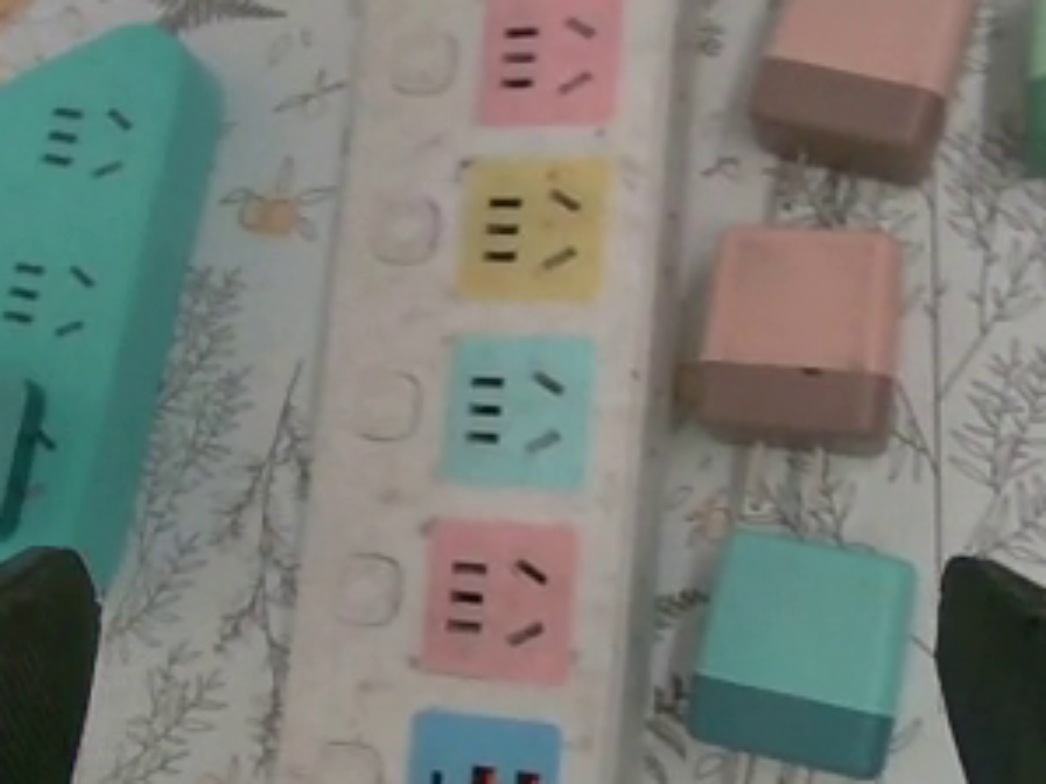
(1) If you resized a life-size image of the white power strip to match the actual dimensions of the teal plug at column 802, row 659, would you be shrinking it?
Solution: yes
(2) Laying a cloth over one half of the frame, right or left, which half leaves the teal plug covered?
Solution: right
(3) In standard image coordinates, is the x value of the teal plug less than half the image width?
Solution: no
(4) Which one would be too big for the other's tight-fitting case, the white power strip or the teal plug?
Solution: the white power strip
